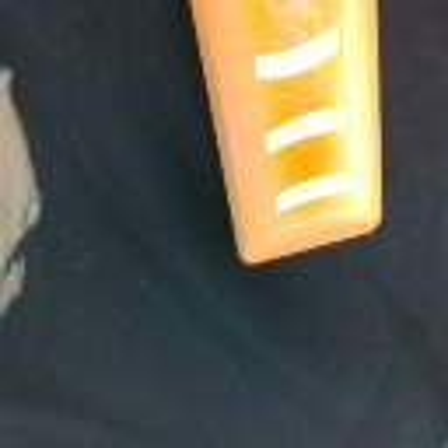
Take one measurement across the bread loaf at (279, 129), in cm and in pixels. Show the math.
Physical size ~ 4.5 cm
Edges: (214, 133), (378, 125)
Apparent size = sqrt((378 - 214)**2 + (133 - 125)**2) = 164 px
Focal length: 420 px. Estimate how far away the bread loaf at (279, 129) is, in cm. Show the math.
Depth = focal length * physical size / apparent size = 420 * 4.5 / 164 = 11.5 cm
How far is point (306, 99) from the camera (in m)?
0.108
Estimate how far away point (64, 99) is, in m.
0.141
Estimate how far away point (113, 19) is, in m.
0.131
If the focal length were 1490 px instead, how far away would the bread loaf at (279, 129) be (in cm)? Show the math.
Depth = focal length * physical size / apparent size = 1490 * 4.5 / 164 = 40.9 cm
